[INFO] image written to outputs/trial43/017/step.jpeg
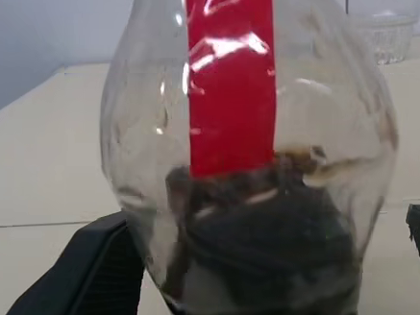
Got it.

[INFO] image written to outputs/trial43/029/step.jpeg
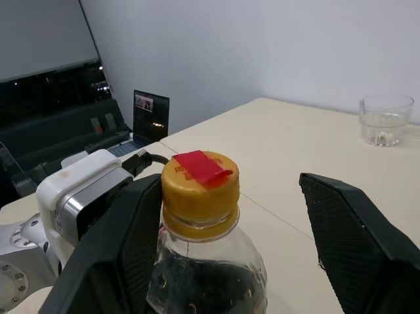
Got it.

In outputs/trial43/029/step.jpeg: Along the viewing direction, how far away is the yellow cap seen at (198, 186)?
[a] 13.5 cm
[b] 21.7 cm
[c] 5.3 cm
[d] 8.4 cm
d
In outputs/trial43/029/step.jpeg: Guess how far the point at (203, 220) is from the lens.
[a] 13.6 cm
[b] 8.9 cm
b
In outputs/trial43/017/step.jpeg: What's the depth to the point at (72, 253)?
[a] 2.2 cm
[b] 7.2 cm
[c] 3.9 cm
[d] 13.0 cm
b
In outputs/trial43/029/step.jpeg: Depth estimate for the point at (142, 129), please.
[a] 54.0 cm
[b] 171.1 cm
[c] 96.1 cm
c
